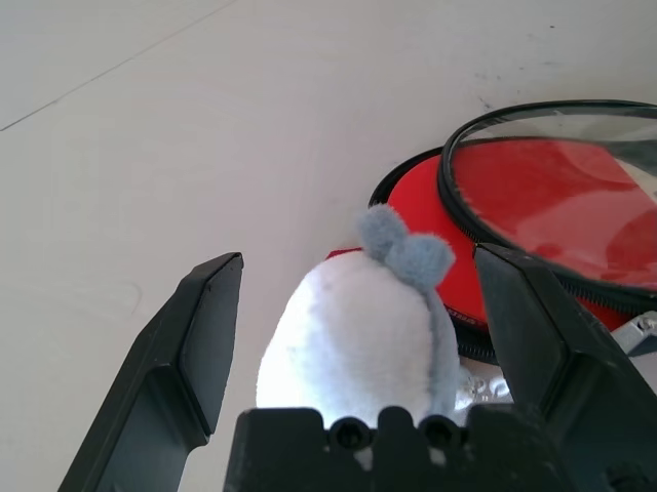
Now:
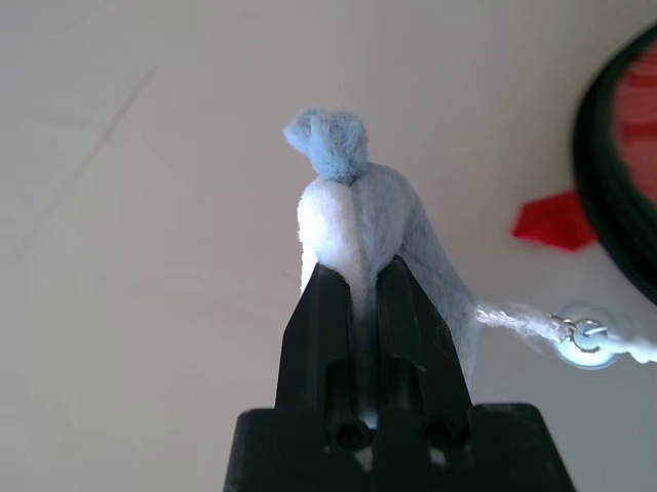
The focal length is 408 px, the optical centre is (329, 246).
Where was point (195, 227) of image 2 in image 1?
[76, 223]
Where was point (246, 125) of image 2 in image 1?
[147, 159]
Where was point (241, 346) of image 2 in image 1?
[94, 317]
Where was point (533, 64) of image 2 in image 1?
[364, 164]
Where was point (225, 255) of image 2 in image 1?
[99, 248]
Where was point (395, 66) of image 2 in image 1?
[276, 146]
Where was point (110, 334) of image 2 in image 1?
out of view
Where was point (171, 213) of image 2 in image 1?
[55, 210]
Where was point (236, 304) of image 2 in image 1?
[99, 285]
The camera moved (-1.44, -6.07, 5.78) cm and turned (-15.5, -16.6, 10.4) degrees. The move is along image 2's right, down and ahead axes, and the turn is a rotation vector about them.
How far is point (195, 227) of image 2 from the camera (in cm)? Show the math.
Same point in image 1: (76, 223)
Lens distortion: small
Without the rotation = (76, 223) rotated by (15.5, 16.6, -10.4) degrees = (203, 151)
Disparity in y = 151 − 227 = -76 px
Pixels from centre = 151 − 246 = -95 px
Depth = (focal length × move down − pixels from centre × move ahead) / disparity = (408 × (-6.07) − (-95) × 5.78) / (-76) = (-2476.56 − (-549.1)) / (-76) = -1927.46 / (-76) = 25.4 cm
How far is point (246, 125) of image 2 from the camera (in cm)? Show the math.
Same point in image 1: (147, 159)
Lens distortion: small
Without the rotation = (147, 159) rotated by (15.5, 16.6, -10.4) degrees = (244, 72)
Disparity in y = 72 − 125 = -53 px
Pixels from centre = 72 − 246 = -174 px
Depth = (focal length × move down − pixels from centre × move ahead) / disparity = (408 × (-6.07) − (-174) × 5.78) / (-53) = (-2476.56 − (-1005.72)) / (-53) = -1470.84 / (-53) = 27.8 cm
